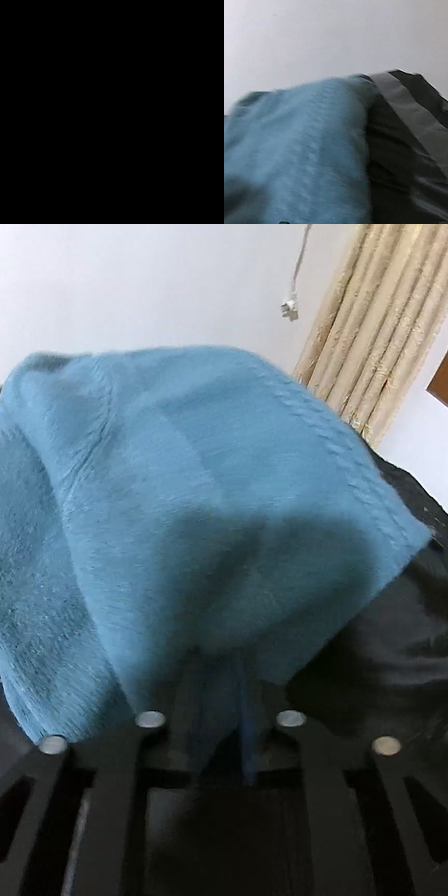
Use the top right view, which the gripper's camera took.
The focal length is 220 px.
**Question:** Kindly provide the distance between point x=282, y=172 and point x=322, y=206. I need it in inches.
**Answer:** 2 inches

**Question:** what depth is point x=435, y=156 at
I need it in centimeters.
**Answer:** 24 centimeters

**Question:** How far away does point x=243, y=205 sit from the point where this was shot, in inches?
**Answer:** 7 inches

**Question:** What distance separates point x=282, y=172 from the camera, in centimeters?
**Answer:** 18 centimeters

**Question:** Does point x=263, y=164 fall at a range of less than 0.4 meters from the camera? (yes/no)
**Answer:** yes

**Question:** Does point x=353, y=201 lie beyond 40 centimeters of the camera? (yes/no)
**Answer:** no

